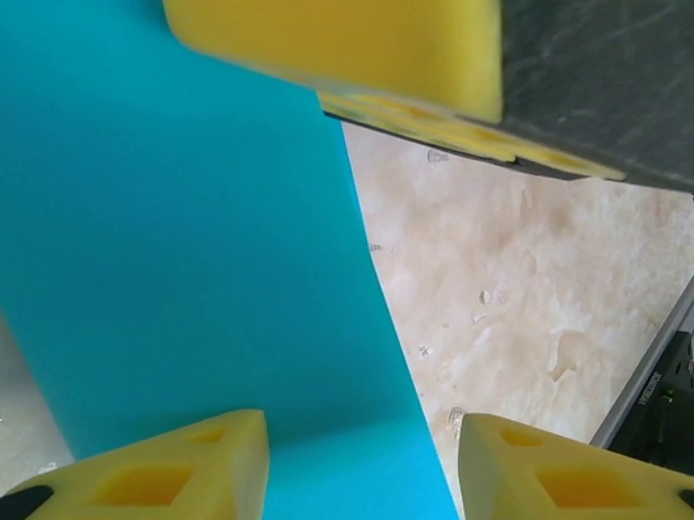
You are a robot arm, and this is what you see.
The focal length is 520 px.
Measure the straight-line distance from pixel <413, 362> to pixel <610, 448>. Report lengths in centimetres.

23

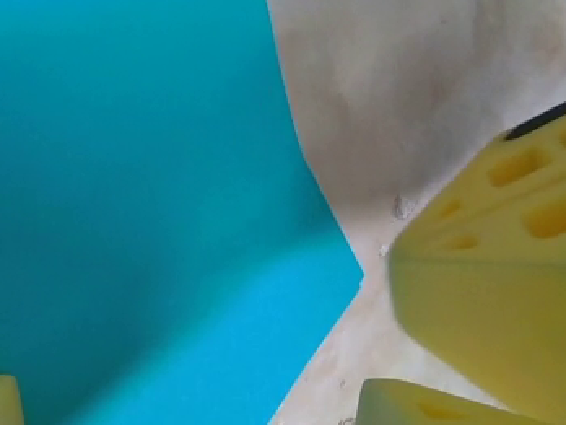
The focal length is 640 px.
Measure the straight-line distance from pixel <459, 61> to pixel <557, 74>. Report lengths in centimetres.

6

